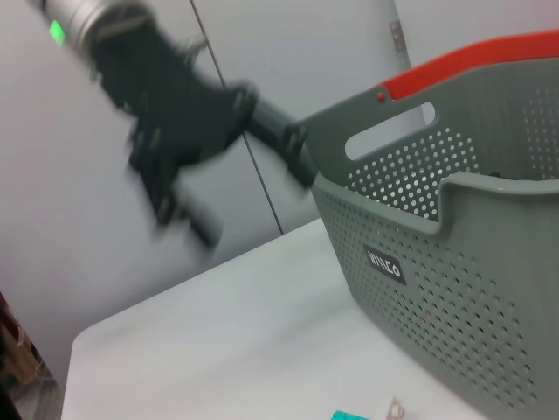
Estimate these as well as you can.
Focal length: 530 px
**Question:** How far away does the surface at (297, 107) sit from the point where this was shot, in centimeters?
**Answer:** Somewhere near 78.3 cm.

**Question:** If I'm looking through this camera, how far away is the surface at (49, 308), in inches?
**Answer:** Estimated at 29.6 in.

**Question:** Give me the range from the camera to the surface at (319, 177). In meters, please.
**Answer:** Around 0.445 m.

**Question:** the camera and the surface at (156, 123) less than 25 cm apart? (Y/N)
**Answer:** N

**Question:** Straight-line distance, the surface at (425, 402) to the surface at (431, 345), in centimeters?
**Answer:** I'd say 4.7 cm.

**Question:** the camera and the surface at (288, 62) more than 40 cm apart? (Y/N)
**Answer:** Y

